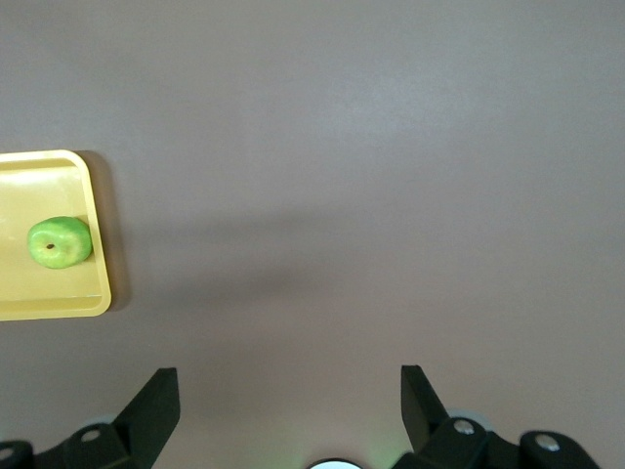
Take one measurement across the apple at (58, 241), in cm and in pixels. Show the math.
True size ≈ 7.4 cm
Edge pixels: (53, 218), (65, 267)
Size in the image = √((65 − 53)² + (267 − 218)²) = 50 px
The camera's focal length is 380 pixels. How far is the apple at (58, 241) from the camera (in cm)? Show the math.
Depth = focal length × true size ÷ size in the image = 380 × 7.4 ÷ 50 = 56.2 cm
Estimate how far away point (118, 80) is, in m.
0.556
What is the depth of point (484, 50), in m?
0.525
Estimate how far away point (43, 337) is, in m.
0.652
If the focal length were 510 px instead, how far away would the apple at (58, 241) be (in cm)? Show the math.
Depth = focal length × true size ÷ size in the image = 510 × 7.4 ÷ 50 = 75.5 cm
